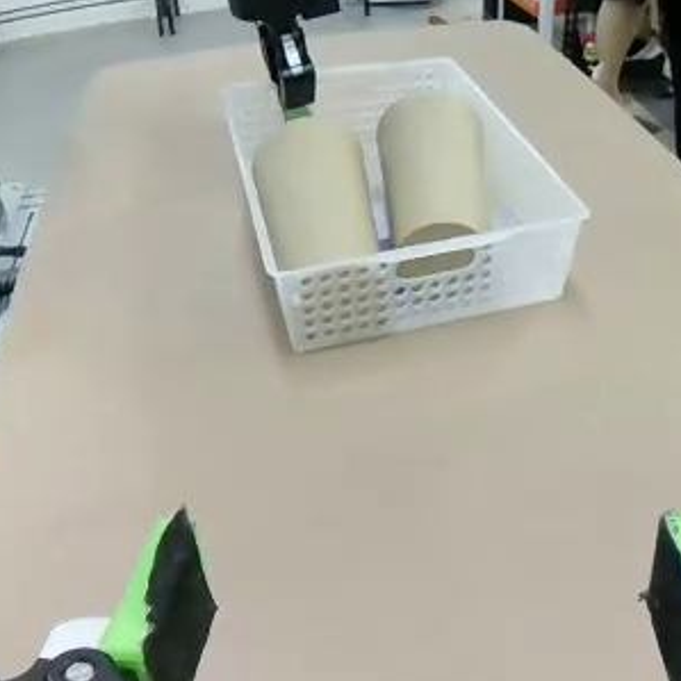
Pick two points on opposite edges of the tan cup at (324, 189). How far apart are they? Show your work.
Real size ~ 7.3 cm
Opposite edges: (263, 201), (366, 182)
Size in the image = sqrt((366 - 263)**2 + (201 - 182)**2) = 105 px
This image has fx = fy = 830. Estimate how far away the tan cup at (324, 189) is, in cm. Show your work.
Distance from the camera = focal length * real size / size in the image = 830 * 7.3 / 105 = 57.7 cm
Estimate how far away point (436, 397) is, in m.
0.500
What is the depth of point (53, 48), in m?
3.636
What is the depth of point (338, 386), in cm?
50.9
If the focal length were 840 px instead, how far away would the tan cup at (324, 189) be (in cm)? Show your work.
Distance from the camera = focal length * real size / size in the image = 840 * 7.3 / 105 = 58.4 cm
